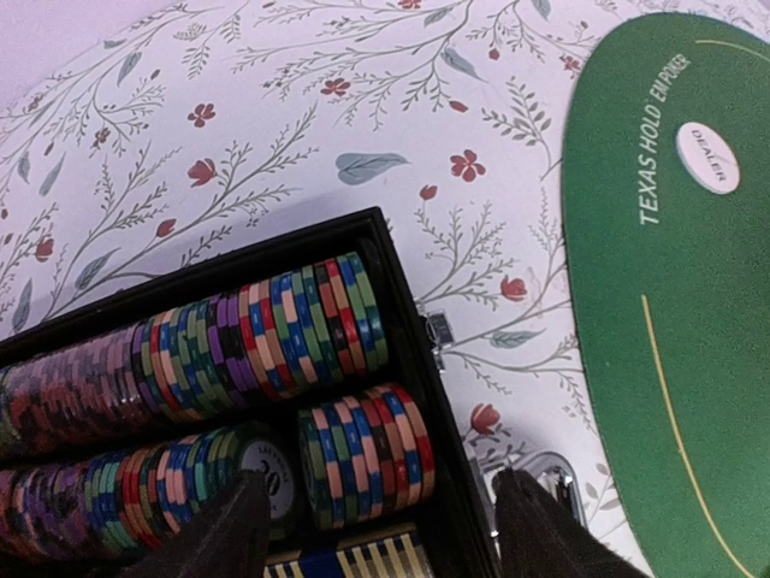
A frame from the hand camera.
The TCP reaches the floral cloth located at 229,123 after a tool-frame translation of 3.1 inches to the left, 3.1 inches up and 5.8 inches forward.
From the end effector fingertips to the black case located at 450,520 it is 1.2 inches.
